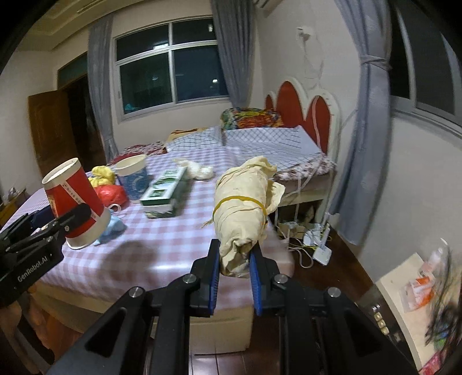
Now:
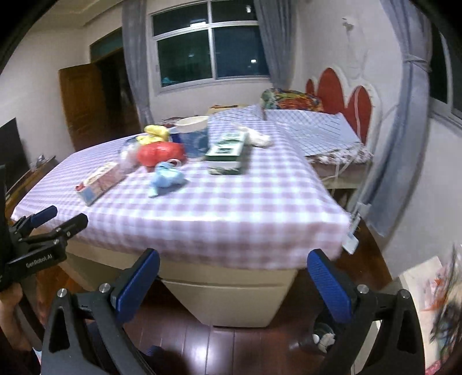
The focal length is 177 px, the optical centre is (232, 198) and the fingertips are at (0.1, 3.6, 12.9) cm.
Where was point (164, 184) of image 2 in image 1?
[105, 232]
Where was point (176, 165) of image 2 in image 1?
[117, 209]
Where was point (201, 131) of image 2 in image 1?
[137, 173]
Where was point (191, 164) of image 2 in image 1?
[133, 206]
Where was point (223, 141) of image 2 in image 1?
[160, 180]
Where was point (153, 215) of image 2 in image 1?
[96, 265]
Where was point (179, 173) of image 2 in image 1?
[117, 221]
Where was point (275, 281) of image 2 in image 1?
[230, 316]
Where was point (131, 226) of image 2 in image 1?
[81, 275]
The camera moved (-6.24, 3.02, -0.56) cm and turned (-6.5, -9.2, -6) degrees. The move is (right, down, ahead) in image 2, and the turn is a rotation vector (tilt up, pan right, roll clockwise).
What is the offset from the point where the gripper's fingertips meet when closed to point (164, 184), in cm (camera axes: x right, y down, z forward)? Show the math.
In image 1: (105, 232)
Lens distortion: too large to triangulate
Depth ≈ 26.2 cm
Right of the camera ≈ -10.7 cm
Down from the camera ≈ -2.2 cm
Offset = (right, down, depth) - fingertips = (-10.7, -2.2, 26.2) - (0.1, 3.6, 12.9) = (-10.8, -5.8, 13.3) cm
Would closing now pinch that exact spot? no
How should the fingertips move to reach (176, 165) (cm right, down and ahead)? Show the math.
In image 1: (117, 209)
Lens distortion: too large to triangulate
Depth ≈ 33.8 cm
Right of the camera ≈ -11.3 cm
Down from the camera ≈ -6.6 cm
Offset = (right, down, depth) - fingertips = (-11.3, -6.6, 33.8) - (0.1, 3.6, 12.9) = (-11.4, -10.2, 20.9) cm
Would closing now pinch that exact spot? no
